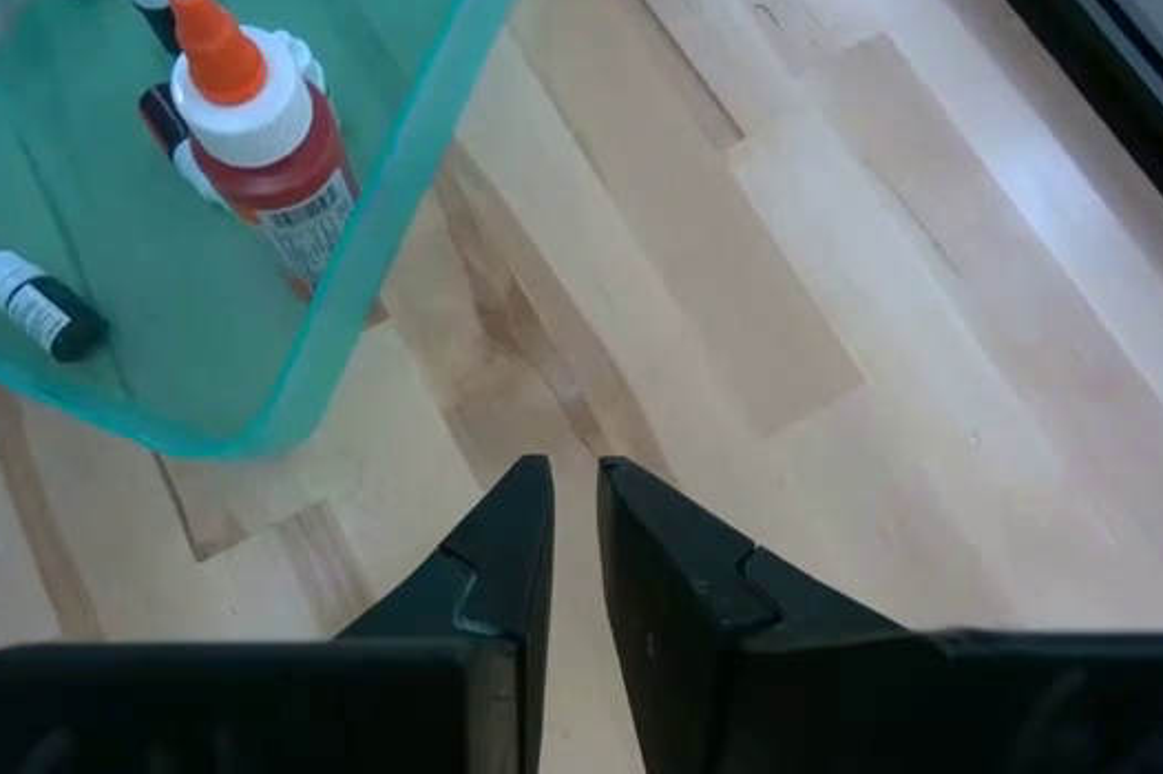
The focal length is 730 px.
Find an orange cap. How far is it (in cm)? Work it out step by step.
Location: (224, 54)
Endpoints: (189, 60), (235, 23)
Apparent size = √((235 - 189)² + (60 - 23)²) = 59 px
Physical size ≈ 1.2 cm
Depth = focal length × physical size / apparent size = 730 × 1.2 / 59 = 14.8 cm
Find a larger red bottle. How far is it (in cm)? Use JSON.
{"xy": [268, 147], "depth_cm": 15.7}
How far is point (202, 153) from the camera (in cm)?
16.4
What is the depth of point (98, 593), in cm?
21.9
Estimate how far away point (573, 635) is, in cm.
22.1
